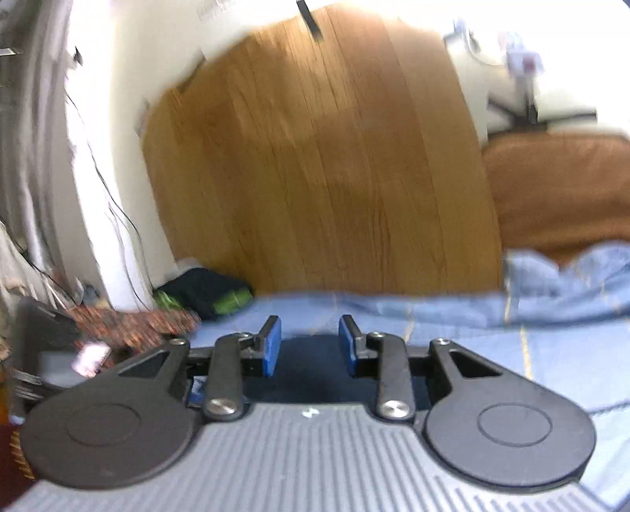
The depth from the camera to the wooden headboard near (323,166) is 0.53 metres.
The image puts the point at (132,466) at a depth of 0.03 metres.
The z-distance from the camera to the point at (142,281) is 0.85 metres.
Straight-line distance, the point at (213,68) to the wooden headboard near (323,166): 0.38 metres.
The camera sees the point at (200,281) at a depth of 0.64 metres.
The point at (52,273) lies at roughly 0.75 metres from the camera.
